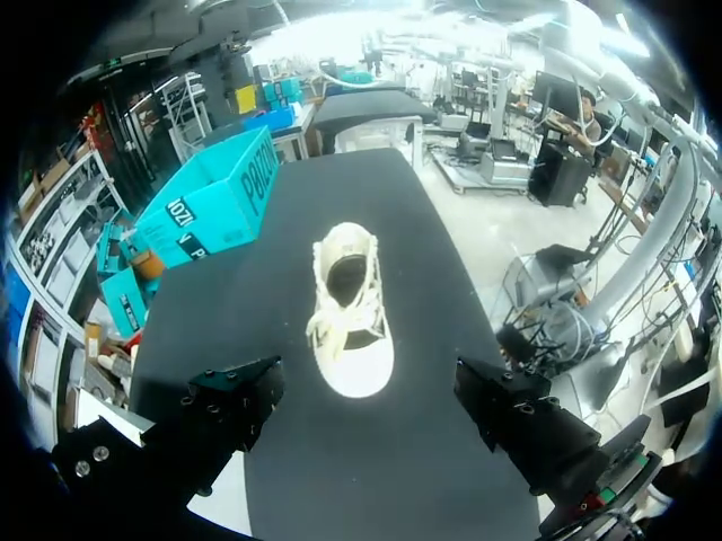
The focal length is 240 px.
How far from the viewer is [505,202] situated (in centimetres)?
168.3

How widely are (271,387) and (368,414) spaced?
8.20 inches

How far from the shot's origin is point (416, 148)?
4.166 feet

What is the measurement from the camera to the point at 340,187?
1.845 feet

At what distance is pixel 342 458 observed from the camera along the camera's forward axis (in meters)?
0.220

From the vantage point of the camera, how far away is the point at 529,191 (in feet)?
5.698

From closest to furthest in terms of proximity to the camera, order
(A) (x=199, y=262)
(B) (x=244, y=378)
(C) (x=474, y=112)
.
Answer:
(B) (x=244, y=378) → (A) (x=199, y=262) → (C) (x=474, y=112)

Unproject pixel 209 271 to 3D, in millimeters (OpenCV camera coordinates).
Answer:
(-337, -15, 426)

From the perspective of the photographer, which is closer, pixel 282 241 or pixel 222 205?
pixel 222 205

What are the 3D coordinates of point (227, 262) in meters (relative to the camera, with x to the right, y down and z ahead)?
(-0.294, -0.034, 0.436)

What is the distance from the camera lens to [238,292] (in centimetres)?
38.4

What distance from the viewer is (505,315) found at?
997 millimetres

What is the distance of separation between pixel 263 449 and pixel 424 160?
2501 mm

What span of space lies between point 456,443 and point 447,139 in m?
3.130

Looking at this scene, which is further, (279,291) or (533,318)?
(533,318)

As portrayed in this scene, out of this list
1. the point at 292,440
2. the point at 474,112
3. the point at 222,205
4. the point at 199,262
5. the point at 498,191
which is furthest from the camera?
the point at 474,112

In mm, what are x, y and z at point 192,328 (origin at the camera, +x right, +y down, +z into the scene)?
(-321, 92, 342)

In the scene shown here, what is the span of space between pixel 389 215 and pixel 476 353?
0.311 metres

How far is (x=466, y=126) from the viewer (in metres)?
1.836

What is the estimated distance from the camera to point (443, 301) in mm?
341

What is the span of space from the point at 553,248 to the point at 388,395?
932mm

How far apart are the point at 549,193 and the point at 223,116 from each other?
2.676 metres

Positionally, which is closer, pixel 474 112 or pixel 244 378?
pixel 244 378
